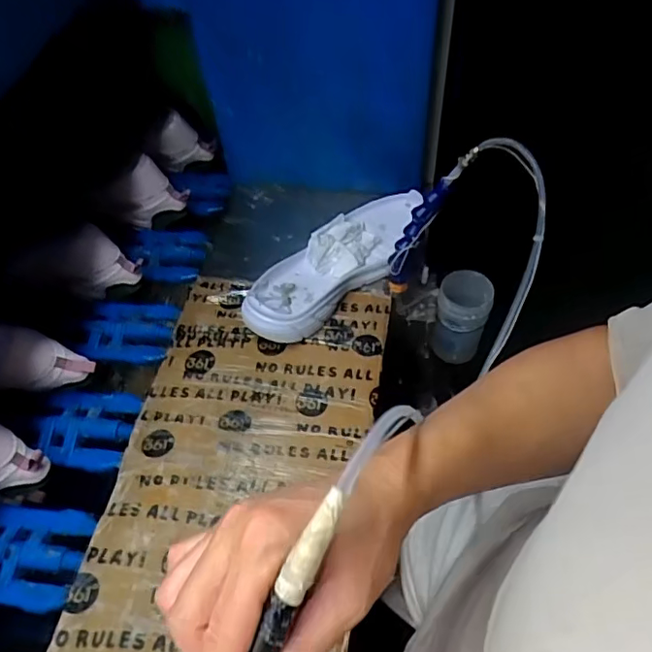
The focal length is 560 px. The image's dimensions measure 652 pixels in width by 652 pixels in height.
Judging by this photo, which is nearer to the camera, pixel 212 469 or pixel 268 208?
pixel 212 469

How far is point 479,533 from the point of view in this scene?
0.51 meters

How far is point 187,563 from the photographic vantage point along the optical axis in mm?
272

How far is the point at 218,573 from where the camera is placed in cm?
24.8

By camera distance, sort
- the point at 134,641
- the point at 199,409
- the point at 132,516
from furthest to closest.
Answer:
the point at 199,409
the point at 132,516
the point at 134,641

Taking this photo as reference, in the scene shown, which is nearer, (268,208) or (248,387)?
(248,387)

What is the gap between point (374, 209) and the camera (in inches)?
29.62

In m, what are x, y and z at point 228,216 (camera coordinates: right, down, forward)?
(-0.138, -0.154, 0.797)

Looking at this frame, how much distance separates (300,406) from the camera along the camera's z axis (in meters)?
0.59

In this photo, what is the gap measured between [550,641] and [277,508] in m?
0.12

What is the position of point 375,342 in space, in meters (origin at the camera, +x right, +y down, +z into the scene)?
(0.057, 0.020, 0.642)

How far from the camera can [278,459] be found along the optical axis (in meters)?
0.56

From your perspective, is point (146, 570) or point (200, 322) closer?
point (146, 570)

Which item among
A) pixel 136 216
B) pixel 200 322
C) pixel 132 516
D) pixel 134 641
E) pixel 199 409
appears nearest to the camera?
pixel 134 641

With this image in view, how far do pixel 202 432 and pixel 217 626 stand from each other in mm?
360

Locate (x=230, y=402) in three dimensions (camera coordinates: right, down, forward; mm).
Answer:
(-103, 82, 604)

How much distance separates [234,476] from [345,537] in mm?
311

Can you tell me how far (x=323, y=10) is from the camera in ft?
1.58

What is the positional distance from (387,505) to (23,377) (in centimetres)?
47.6

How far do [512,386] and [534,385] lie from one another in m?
0.02

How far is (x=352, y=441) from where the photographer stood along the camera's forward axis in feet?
1.87

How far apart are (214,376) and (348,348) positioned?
0.15 meters

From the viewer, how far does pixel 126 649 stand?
46.0 cm
